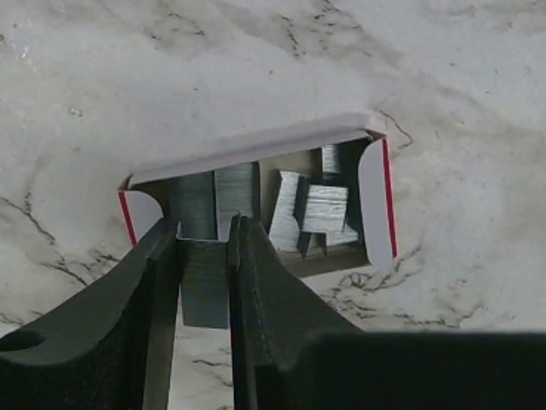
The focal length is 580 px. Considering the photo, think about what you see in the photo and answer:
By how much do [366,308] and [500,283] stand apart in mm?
44

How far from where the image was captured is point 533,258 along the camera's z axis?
7.50 inches

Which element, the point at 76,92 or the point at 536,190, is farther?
the point at 536,190

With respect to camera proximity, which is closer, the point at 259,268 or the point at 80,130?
the point at 259,268

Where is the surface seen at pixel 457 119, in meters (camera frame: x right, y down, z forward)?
(0.052, -0.024, 0.166)

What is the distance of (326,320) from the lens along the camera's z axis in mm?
84

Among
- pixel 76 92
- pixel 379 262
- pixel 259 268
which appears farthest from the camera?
pixel 379 262

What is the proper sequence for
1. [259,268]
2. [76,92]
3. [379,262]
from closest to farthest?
[259,268] → [76,92] → [379,262]

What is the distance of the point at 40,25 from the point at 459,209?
0.130 m

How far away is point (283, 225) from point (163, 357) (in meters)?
0.076

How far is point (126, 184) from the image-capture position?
0.161 metres

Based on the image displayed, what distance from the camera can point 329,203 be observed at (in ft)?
0.546

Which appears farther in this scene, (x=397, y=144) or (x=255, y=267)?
(x=397, y=144)

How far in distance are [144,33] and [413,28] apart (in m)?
0.071

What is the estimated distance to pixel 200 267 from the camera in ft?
0.455

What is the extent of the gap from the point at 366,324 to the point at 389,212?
44 millimetres

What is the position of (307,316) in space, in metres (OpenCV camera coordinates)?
(0.005, 0.016, 0.086)

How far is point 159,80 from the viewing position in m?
0.150

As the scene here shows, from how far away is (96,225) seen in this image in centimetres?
16.6

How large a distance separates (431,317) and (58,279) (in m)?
0.119

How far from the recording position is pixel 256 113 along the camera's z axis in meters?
0.157

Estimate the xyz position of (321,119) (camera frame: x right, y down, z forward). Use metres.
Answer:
(0.013, -0.024, 0.160)

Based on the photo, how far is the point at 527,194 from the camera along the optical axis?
18.0 cm
